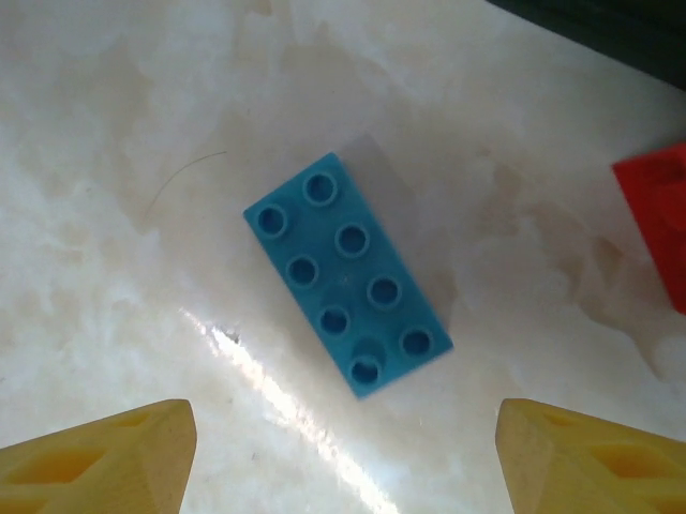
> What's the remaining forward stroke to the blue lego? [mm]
Approx. 34mm.
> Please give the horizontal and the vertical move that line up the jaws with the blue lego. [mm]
Move 1mm right and 19mm up to align with the blue lego.
